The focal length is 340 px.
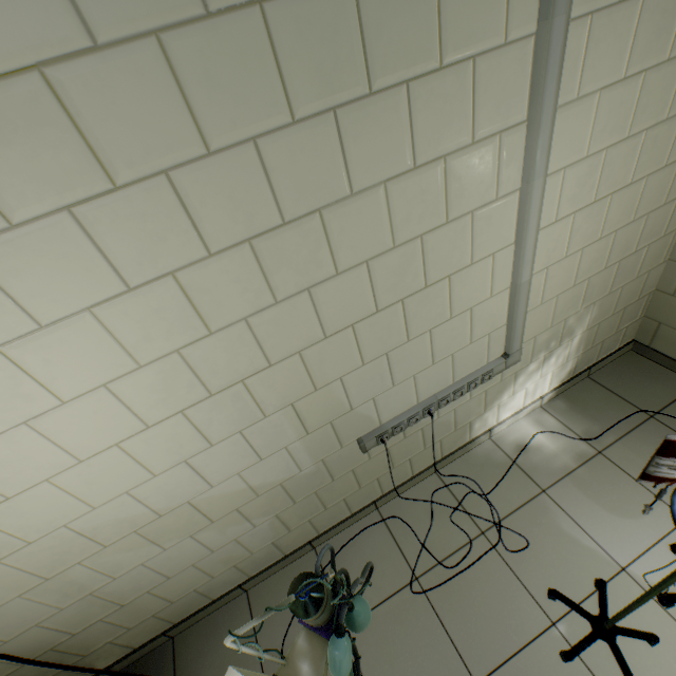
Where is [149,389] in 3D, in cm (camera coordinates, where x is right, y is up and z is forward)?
(-66, -18, 119)

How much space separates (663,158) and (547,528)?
2147mm

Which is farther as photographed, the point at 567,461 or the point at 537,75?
the point at 567,461

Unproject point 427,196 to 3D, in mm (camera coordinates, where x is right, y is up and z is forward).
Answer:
(332, 524, 1257)

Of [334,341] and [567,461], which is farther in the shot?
[567,461]

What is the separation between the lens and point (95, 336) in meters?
1.02

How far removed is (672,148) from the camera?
67.5 inches

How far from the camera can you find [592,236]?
1.82 meters

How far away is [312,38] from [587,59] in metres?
1.08

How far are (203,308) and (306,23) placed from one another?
32.6 inches

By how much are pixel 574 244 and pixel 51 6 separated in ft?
7.02

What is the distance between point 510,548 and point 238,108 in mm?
2558

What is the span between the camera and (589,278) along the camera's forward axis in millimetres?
2027

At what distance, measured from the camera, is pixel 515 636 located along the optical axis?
176 cm

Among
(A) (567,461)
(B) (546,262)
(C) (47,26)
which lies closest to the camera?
(C) (47,26)

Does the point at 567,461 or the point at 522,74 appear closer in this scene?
the point at 522,74

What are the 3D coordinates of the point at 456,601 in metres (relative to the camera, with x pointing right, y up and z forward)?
(0.68, -1.50, 1.92)

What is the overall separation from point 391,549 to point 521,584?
0.74 metres

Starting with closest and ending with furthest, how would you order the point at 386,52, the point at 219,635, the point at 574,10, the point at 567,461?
the point at 386,52, the point at 574,10, the point at 219,635, the point at 567,461

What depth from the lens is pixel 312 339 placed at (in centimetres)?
138

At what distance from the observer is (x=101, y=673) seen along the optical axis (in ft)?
6.24

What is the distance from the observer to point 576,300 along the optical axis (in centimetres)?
210

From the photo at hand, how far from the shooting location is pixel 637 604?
4.25 ft
